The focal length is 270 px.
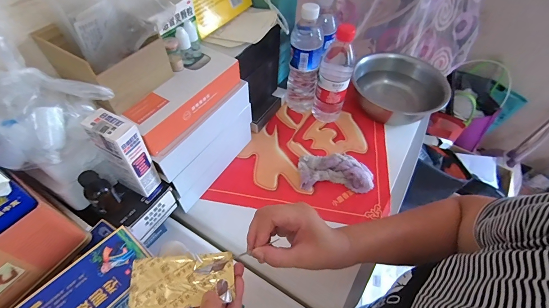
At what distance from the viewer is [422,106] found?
0.588 metres

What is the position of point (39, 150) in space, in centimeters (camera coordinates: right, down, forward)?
(-24.2, -0.4, 28.4)

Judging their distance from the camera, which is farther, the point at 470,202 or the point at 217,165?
the point at 217,165

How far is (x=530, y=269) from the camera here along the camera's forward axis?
21.7cm

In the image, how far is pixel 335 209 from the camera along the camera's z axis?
1.611 ft

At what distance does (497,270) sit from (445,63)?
30.70 inches

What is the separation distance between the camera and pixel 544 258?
21.5 cm

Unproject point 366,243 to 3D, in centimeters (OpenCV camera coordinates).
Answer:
(11.5, 11.1, 34.3)

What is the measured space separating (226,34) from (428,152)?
0.907 metres

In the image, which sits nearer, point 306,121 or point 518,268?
point 518,268

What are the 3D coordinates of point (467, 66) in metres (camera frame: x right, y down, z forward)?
(0.957, -0.436, 1.364)

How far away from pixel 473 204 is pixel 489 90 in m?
1.309

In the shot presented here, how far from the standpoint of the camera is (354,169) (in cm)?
50.4

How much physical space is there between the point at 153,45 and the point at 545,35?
1.585 metres

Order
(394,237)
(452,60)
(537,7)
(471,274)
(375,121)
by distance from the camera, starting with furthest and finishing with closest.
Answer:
1. (537,7)
2. (452,60)
3. (375,121)
4. (394,237)
5. (471,274)

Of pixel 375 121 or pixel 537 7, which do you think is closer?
pixel 375 121

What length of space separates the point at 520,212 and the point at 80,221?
501 mm

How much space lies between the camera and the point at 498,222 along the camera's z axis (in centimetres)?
28.9

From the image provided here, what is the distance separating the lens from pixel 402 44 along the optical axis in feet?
2.069

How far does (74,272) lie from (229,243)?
0.710 feet

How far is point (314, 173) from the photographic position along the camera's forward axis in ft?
1.718

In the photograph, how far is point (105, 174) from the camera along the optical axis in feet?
1.249

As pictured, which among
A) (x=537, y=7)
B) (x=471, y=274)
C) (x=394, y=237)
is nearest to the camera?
(x=471, y=274)
